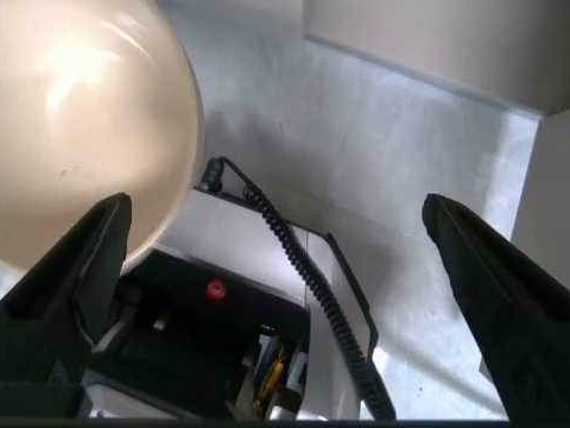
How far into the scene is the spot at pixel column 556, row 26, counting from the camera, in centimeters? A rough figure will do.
59 centimeters
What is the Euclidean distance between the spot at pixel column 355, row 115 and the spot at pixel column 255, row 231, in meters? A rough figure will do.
0.36 meters
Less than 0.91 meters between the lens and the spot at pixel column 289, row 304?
yes
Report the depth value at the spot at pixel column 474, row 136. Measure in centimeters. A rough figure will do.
74 centimeters
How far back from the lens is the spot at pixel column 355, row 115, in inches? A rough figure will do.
30 inches
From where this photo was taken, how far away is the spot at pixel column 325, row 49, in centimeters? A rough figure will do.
75 centimeters
